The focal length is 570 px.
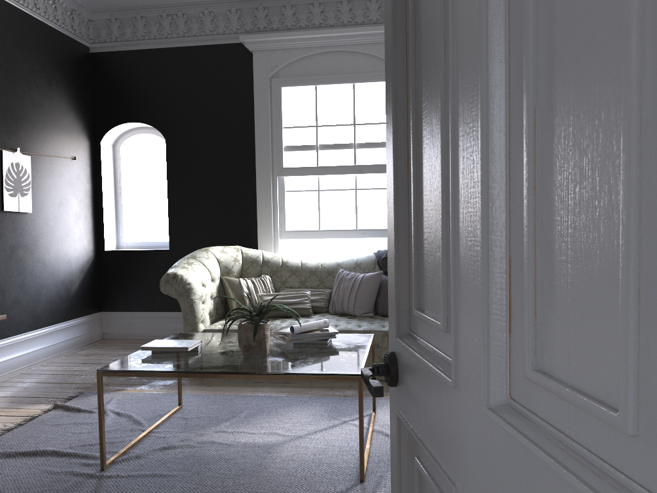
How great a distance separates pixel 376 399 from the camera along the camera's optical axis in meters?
4.29

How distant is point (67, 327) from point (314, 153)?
336 centimetres

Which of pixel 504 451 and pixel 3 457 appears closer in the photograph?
pixel 504 451

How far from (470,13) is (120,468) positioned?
10.2ft

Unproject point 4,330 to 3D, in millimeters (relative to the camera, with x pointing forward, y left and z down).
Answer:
(5343, 3046, 686)

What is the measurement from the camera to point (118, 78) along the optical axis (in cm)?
681

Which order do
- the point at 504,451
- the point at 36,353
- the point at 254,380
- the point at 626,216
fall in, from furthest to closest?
the point at 36,353 → the point at 254,380 → the point at 504,451 → the point at 626,216

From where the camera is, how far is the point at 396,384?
1270 millimetres

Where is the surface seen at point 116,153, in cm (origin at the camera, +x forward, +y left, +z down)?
(719, 268, -131)

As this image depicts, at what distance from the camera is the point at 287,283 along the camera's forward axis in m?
5.92

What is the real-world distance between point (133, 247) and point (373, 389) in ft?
21.8

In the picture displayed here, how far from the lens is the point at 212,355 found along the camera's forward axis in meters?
3.37

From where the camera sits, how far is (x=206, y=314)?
207 inches

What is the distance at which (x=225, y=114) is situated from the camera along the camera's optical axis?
6.66 m

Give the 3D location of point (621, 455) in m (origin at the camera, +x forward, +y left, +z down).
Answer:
(0.51, -0.26, 0.18)

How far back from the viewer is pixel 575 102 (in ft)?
1.88

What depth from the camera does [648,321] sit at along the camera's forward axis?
1.54ft

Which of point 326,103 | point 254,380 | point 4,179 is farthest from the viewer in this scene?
point 326,103

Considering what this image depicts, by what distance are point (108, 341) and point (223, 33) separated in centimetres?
387

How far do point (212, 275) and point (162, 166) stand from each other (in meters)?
2.26

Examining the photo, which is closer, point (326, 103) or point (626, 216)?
point (626, 216)

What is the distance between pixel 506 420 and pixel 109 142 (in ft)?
23.6

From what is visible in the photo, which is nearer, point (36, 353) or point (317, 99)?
point (36, 353)
